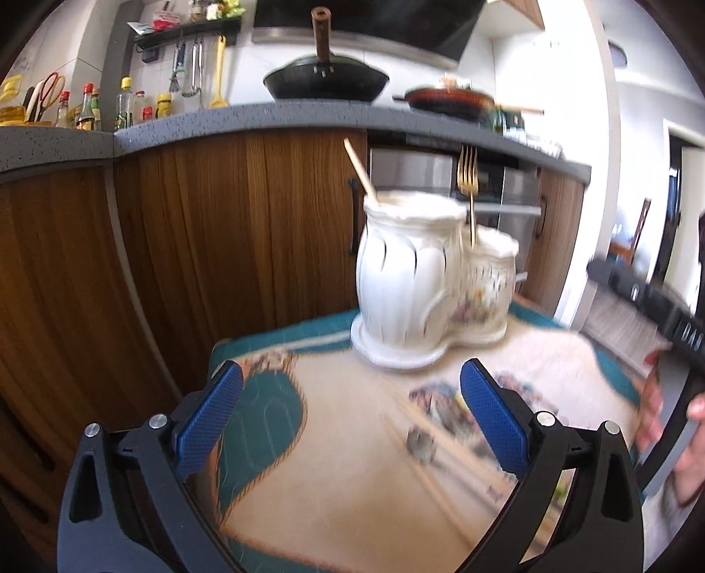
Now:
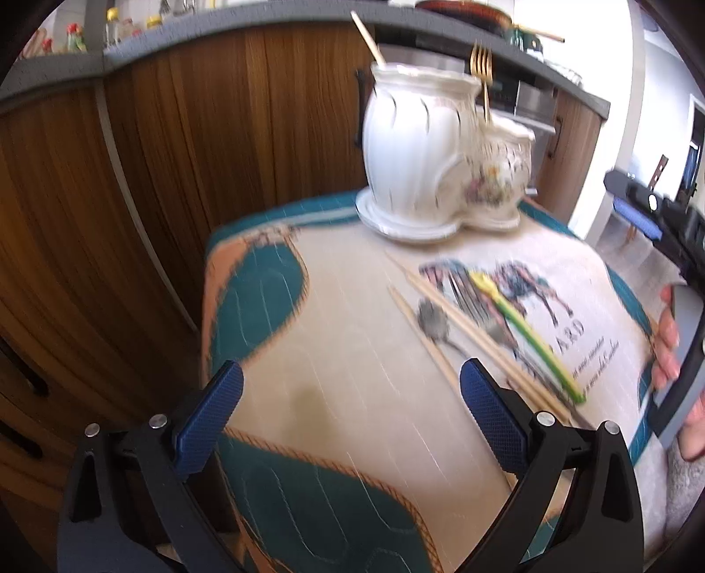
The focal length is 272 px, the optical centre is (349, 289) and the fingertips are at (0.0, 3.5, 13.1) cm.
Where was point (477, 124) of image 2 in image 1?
[463, 250]
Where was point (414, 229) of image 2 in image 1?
[404, 358]
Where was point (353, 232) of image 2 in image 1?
[348, 359]
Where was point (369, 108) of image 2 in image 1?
[361, 245]
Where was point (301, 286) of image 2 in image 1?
[301, 413]
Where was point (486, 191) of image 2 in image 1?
[472, 313]
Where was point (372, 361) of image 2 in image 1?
[365, 483]
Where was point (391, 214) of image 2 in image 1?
[382, 344]
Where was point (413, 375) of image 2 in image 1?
[401, 494]
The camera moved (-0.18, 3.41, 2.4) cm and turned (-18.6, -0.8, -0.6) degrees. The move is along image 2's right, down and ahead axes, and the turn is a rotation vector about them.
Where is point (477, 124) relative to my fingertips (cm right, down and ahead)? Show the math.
In image 1: (463, 250)
Lens distortion: too large to triangulate
Depth by eye ≈ 16.5 cm
Right of the camera ≈ 10.0 cm
Down from the camera ≈ -12.8 cm
From the fingertips = (right, down, depth) - fingertips = (10.0, -12.8, 16.5) - (0.0, 3.5, 13.1) = (10.0, -16.3, 3.4) cm
Would the fingertips close on that exact spot? no
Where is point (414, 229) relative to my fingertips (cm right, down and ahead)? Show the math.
In image 1: (404, 358)
Lens distortion: too large to triangulate
Depth by eye ≈ 22.0 cm
Right of the camera ≈ 5.5 cm
Down from the camera ≈ -5.0 cm
From the fingertips = (right, down, depth) - fingertips = (5.5, -5.0, 22.0) - (0.0, 3.5, 13.1) = (5.5, -8.5, 8.9) cm
Would the fingertips close on that exact spot? no
